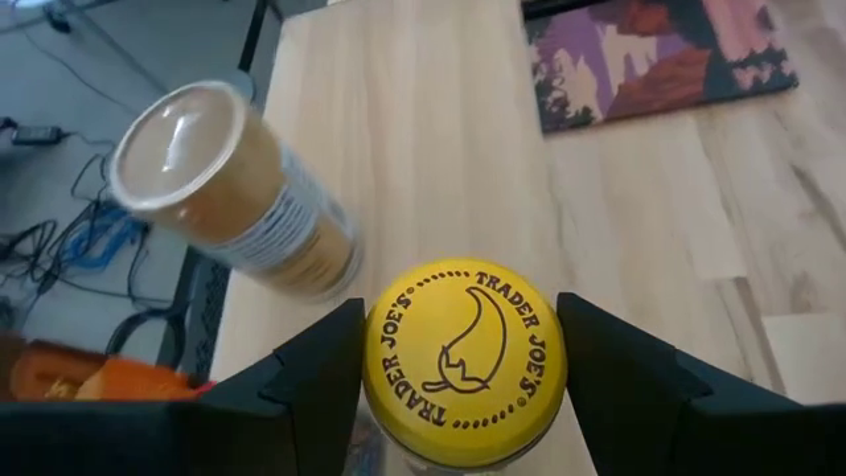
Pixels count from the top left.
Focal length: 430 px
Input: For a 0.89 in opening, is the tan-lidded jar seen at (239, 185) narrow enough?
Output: no
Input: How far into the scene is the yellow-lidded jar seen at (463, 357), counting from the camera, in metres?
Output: The yellow-lidded jar seen at (463, 357) has a depth from the camera of 0.09 m.
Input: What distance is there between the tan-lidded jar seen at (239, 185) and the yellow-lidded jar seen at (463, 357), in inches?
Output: The actual distance between the tan-lidded jar seen at (239, 185) and the yellow-lidded jar seen at (463, 357) is close to 4 in.
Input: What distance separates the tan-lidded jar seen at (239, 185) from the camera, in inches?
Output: The range from the camera to the tan-lidded jar seen at (239, 185) is 6 in.
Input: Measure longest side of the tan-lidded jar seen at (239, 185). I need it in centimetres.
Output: Tip to tip, the tan-lidded jar seen at (239, 185) measures about 12 cm.
